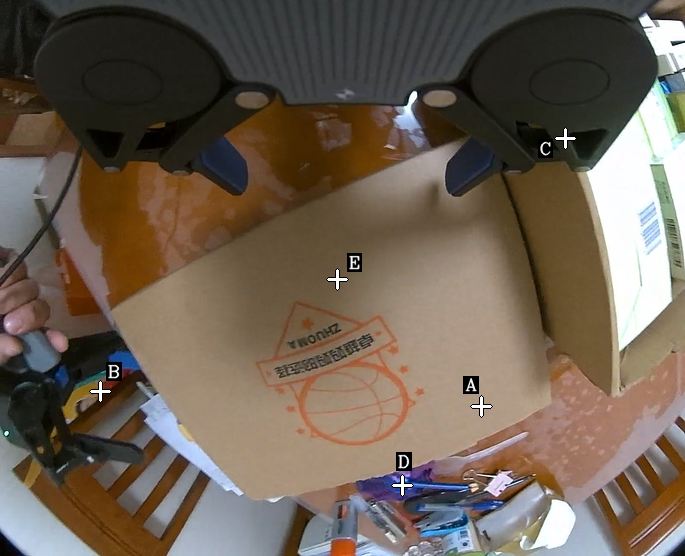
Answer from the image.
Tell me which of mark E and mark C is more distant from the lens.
mark E
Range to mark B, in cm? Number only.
48.7
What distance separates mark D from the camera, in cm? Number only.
26.5
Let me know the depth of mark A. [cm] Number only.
20.9
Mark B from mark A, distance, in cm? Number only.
69.3
